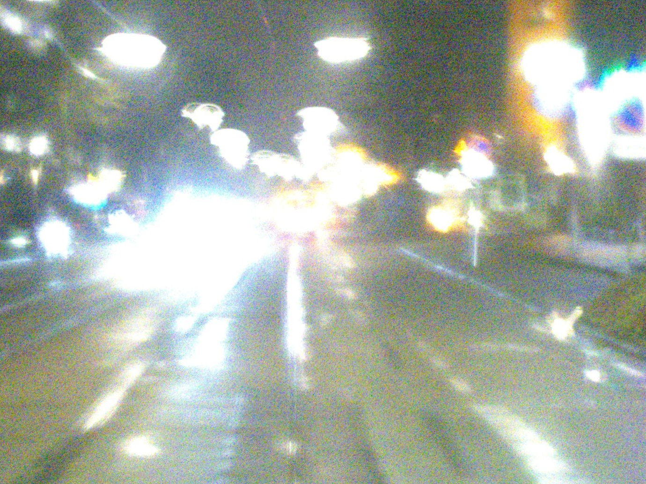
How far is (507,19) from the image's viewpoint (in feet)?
130

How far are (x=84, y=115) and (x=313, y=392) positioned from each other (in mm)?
54114

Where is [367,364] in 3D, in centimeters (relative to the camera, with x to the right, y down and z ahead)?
(47, 129, 1701)

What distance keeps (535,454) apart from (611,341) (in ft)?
32.5

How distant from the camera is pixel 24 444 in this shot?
1099cm

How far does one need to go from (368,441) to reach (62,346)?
29.6 ft

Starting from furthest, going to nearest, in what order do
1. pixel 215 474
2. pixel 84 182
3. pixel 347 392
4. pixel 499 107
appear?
pixel 84 182 > pixel 499 107 > pixel 347 392 > pixel 215 474

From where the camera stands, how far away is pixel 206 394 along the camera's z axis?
1391 centimetres

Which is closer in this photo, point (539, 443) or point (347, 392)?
point (539, 443)

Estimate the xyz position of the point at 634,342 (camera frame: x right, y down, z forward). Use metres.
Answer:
(3.80, 1.21, 19.61)

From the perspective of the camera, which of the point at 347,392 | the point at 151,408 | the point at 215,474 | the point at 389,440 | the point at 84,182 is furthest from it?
the point at 84,182

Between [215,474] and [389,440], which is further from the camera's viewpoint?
[389,440]

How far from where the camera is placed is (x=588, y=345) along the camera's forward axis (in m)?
20.2

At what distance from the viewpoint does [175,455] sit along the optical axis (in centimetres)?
1019

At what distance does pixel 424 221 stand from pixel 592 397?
86.6ft

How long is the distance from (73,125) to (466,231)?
100 ft

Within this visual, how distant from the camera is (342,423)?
12.1 meters

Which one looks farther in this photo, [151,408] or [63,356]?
[63,356]

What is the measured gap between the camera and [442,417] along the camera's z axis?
40.2 ft

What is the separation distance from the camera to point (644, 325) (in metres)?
19.7

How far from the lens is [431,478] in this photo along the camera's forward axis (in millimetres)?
9608

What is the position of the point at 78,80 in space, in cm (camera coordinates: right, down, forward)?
(-1010, -664, 6613)

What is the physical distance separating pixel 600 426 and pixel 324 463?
116 inches
